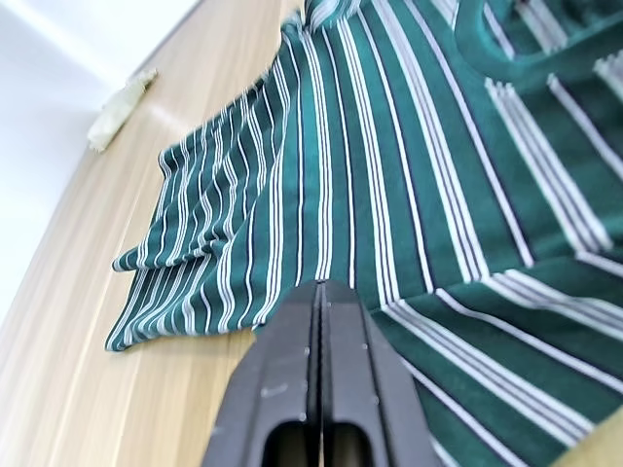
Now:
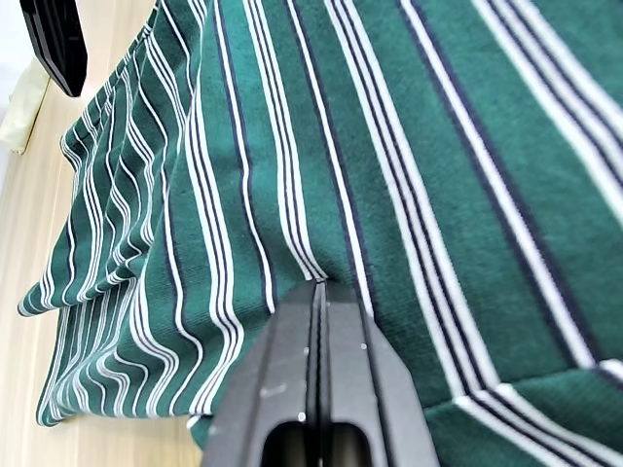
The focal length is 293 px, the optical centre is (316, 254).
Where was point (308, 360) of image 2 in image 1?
on the gripper
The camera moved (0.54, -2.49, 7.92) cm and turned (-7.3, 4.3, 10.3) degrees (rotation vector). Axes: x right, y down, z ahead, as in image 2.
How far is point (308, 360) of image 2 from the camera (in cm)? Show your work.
Same point in image 1: it moves with the camera, so can't triangulate
Estimated depth ~ 6.3 cm
